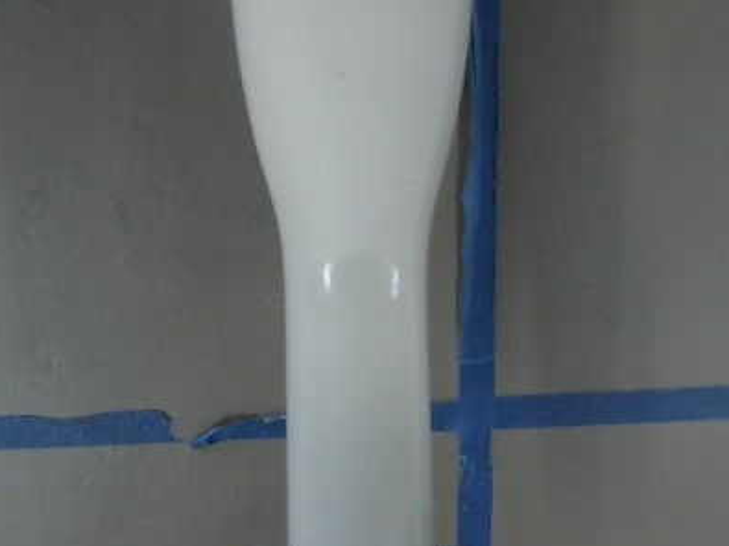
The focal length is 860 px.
The distance between the lens and the surface at x=331, y=288 is 14.3 centimetres.
The depth of the surface at x=665, y=502 is 24.8 centimetres.
The depth at the surface at x=111, y=423 is 22.8 centimetres.
Seen from the camera, the surface at x=497, y=61 lies at a depth of 21.6 centimetres.
